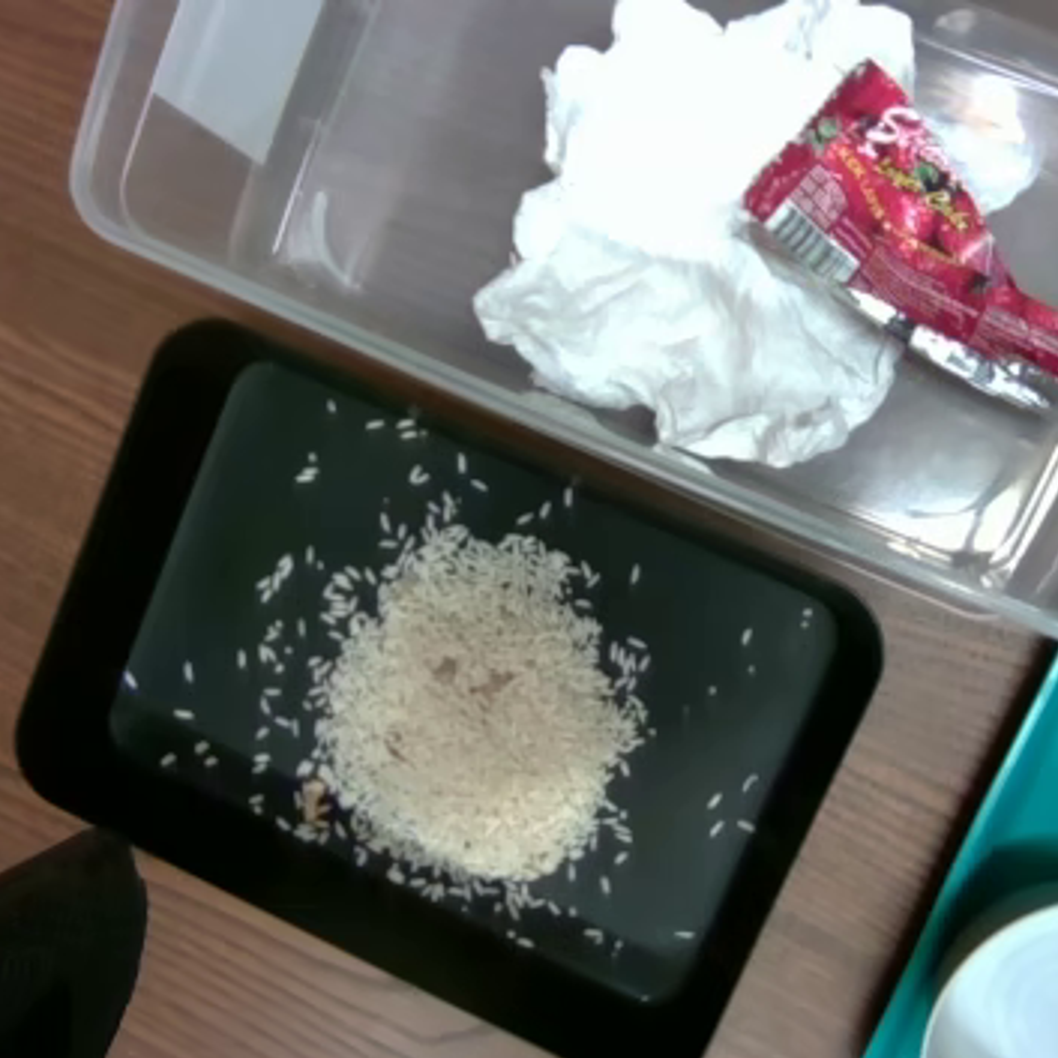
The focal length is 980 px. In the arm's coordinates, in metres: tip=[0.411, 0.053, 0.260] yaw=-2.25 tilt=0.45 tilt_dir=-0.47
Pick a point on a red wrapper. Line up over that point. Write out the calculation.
Red wrapper: pixel (864, 208)
Going straight down, the gripper lands at: (682, 620)
Error right in the picture ~ 0.060 m
Error up in the picture ~ 0.138 m
Picture right, in the arm's axes = (cos(yaw), sin(yaw)) = (cos(-2.25), sin(-2.25)) = (-0.628, -0.778)
Picture up, in the arm's axes = (-sin(yaw), cos(yaw)) = (0.778, -0.628)
Move = error right * picture right + error up * picture up = 0.060 * (-0.628, -0.778) + 0.138 * (0.778, -0.628) = (0.070, -0.133) m
Goal = tip + move = (0.411, 0.053) + (0.070, -0.133) = (0.481, -0.080) m
Distance to move = sqrt(0.070**2 + (-0.133)**2) = 0.150 m
Lined up already (within 0.02 m)? 0.150 >= 0.02, so no
